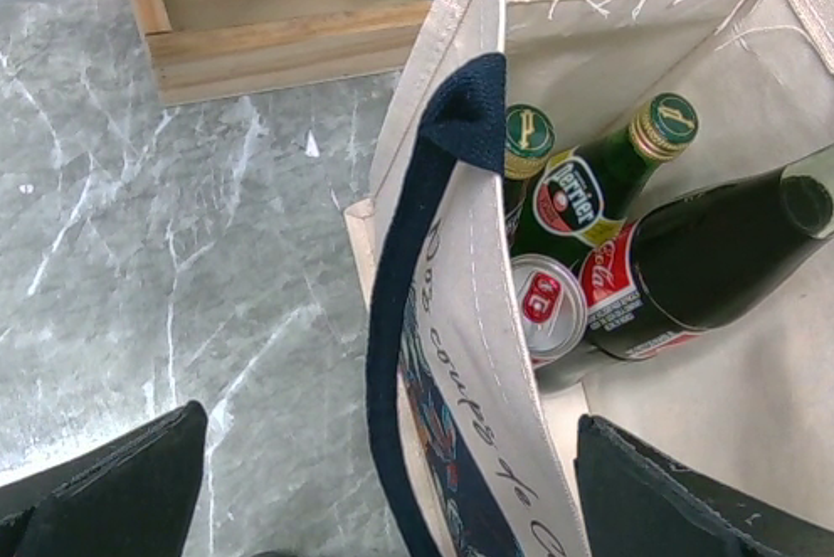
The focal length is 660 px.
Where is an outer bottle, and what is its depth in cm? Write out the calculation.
Pixel: (575, 209)
Edges: (567, 151), (631, 203)
Size in the image = √((631 - 567)² + (203 - 151)²) = 82 px
Real size ≈ 4.3 cm
Depth = focal length · real size / size in the image = 660 · 4.3 / 82 = 34.6 cm
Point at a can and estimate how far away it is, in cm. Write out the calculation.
Pixel: (554, 310)
Edges: (543, 256), (561, 356)
Size in the image = √((561 - 543)² + (356 - 256)²) = 102 px
Real size ≈ 4.9 cm
Depth = focal length · real size / size in the image = 660 · 4.9 / 102 = 31.7 cm
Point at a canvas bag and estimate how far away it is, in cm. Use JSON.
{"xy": [762, 32], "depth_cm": 26.6}
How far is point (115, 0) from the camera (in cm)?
43.6
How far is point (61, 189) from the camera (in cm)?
40.0
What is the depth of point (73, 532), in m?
0.093
